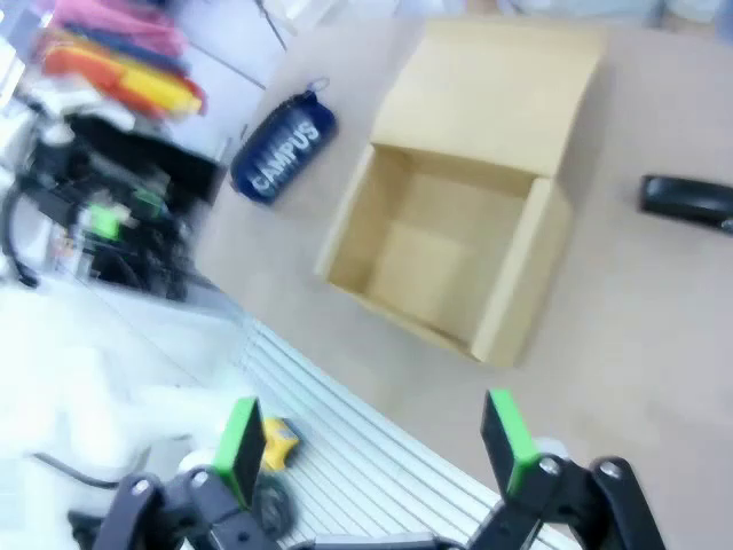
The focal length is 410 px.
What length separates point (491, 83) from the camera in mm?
411

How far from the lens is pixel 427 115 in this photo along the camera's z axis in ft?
1.481

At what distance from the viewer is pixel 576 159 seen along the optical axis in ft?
1.357

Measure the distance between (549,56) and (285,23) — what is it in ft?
7.813

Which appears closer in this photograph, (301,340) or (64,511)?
(301,340)

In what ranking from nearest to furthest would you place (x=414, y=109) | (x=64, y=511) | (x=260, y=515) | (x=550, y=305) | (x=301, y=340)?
(x=550, y=305), (x=414, y=109), (x=301, y=340), (x=260, y=515), (x=64, y=511)

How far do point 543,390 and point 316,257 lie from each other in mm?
396

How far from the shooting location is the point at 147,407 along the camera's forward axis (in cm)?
66.9

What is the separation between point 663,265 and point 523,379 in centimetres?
19.0

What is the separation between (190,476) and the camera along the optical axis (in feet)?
0.302

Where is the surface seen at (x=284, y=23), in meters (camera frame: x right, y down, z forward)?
(-0.518, -1.618, 2.193)

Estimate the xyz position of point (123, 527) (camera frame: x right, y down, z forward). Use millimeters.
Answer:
(-56, 56, 71)

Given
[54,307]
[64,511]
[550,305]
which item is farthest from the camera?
[64,511]

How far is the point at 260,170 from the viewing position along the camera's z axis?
27.07 inches

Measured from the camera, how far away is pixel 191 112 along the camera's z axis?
5.343 ft

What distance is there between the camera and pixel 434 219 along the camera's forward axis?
0.523m

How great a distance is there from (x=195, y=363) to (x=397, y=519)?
157.4 cm

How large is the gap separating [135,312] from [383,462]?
1.570 metres

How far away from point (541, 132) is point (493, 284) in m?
0.178

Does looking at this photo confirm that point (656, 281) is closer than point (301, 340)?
Yes

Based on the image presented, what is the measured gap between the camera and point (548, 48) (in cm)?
39.0

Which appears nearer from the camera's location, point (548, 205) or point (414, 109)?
point (548, 205)

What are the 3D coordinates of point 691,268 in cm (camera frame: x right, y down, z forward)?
(31.6, -1.4, 31.8)
